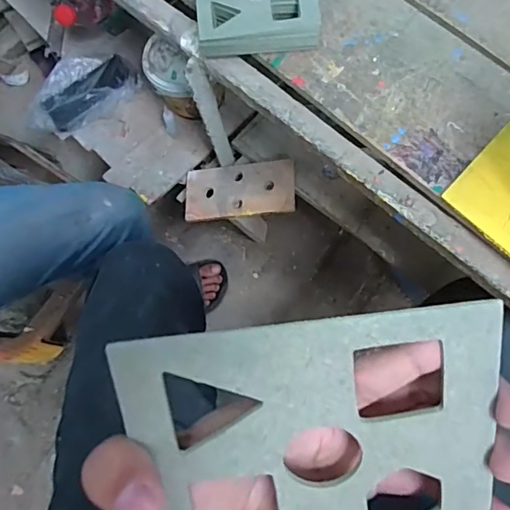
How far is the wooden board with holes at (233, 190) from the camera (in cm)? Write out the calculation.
Opposite edges: (185, 196), (295, 186)
Actual size ~ 18.6 cm
Size in the image = sqrt((295 - 185)**2 + (196 - 186)**2) = 110 px
Focal length ~ 500 px
Distance = focal length * actual size / size in the image = 500 * 18.6 / 110 = 84.5 cm
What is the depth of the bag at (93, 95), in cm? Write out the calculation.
Opposite edges: (35, 123), (123, 58)
Actual size ~ 19.6 cm
Size in the image = sqrt((123 - 35)**2 + (123 - 58)**2) = 109 px
Distance = focal length * actual size / size in the image = 500 * 19.6 / 109 = 89.9 cm
